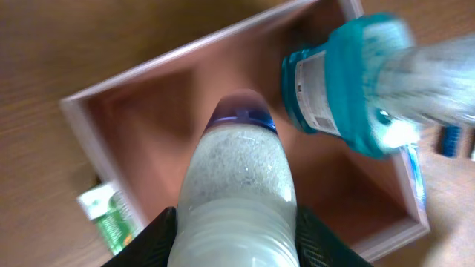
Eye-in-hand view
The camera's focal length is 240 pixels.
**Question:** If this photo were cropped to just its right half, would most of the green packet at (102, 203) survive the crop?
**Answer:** no

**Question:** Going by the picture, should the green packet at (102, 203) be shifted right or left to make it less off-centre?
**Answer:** right

